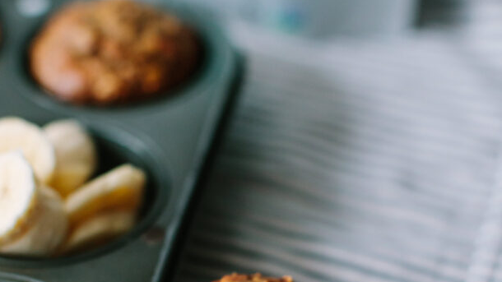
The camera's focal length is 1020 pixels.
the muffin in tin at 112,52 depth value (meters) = 0.385
